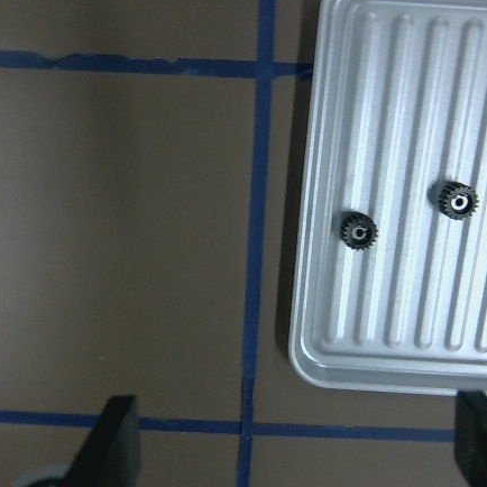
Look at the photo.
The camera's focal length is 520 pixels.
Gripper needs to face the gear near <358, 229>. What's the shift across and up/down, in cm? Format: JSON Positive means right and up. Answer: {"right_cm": 5.1, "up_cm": 3.6}
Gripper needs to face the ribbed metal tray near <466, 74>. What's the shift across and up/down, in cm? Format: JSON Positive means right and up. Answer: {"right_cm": 11.1, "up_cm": 12.9}
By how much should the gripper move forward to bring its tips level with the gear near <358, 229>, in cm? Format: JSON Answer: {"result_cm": 16.3}
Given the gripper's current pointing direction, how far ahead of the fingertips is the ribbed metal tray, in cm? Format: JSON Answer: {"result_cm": 15.5}
